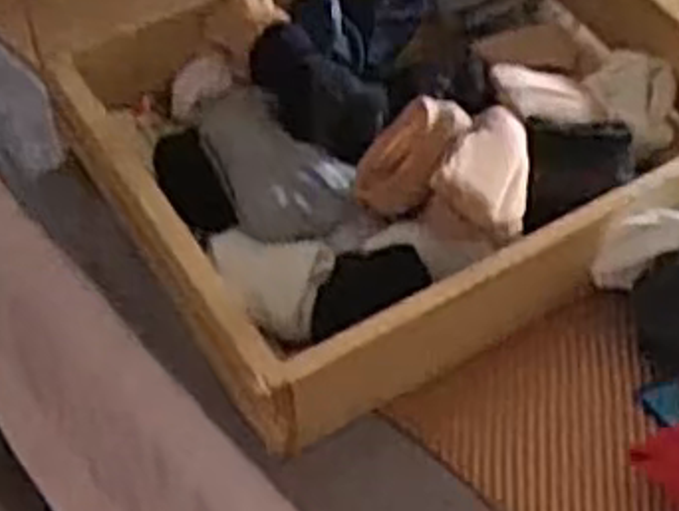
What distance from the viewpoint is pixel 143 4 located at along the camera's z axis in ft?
2.535

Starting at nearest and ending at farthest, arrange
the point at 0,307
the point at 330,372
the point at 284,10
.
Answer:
the point at 330,372 → the point at 284,10 → the point at 0,307

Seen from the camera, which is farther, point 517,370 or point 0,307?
point 0,307

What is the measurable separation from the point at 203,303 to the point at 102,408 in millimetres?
171

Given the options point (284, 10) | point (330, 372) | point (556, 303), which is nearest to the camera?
point (330, 372)

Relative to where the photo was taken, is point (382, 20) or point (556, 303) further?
point (382, 20)

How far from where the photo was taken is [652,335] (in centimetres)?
66.4

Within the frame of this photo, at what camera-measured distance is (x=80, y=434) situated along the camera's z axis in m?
0.836

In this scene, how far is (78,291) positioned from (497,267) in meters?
0.277

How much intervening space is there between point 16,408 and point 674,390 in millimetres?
486

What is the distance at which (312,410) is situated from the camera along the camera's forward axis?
2.098 feet

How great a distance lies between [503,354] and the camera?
695mm

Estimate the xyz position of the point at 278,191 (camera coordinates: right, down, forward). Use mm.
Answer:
(-35, -37, 710)

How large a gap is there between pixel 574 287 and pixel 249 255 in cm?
19.0

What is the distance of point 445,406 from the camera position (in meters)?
0.682

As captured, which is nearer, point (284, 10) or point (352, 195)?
point (352, 195)

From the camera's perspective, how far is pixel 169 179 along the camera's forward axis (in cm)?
74.0

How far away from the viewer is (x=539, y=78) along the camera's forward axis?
758 millimetres

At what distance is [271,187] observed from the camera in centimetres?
71.6

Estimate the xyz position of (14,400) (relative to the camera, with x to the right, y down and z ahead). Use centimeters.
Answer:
(-23.4, 10.4, 90.5)

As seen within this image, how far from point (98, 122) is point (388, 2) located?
0.218 metres

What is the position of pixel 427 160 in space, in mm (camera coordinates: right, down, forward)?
(51, -55, 698)

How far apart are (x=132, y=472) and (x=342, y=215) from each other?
218 millimetres
